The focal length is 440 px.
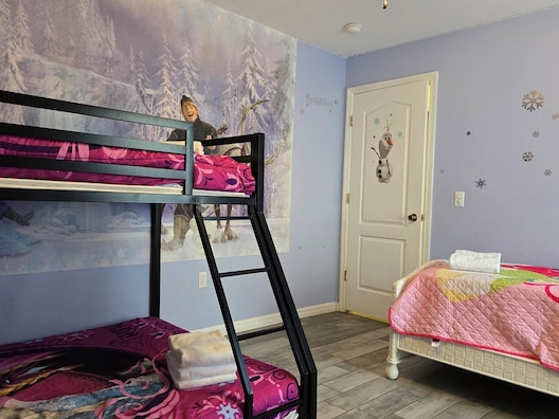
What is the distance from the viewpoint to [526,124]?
3169mm

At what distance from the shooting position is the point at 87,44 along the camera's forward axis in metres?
2.51

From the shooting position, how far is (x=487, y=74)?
3.35m

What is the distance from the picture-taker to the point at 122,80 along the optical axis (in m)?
2.66

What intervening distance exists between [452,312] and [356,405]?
0.72 meters

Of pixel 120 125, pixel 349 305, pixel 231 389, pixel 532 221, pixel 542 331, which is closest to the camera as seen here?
pixel 231 389

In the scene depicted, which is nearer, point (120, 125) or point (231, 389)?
point (231, 389)

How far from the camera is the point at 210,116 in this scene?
10.2 feet

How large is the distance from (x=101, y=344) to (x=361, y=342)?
74.7 inches

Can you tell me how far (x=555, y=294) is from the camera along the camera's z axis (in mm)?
2143

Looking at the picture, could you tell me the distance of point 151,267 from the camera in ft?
9.28

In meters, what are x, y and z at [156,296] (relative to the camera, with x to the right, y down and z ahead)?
(-0.80, 0.56, 2.83)

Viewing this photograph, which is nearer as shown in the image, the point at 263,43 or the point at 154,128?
the point at 154,128

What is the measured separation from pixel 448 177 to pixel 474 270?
3.92 ft

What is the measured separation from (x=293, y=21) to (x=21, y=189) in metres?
2.58

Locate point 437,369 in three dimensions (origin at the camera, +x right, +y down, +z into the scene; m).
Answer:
(1.02, 1.03, 2.88)

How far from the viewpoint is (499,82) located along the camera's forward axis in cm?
330

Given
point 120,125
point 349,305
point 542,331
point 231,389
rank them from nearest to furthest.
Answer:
point 231,389 < point 542,331 < point 120,125 < point 349,305

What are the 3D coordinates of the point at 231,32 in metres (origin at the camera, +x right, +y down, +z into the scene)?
(-0.36, -1.32, 3.24)

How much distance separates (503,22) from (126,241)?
121 inches

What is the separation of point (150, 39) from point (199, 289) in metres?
1.71

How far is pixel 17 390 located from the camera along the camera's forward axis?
5.63ft

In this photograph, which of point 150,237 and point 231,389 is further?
point 150,237
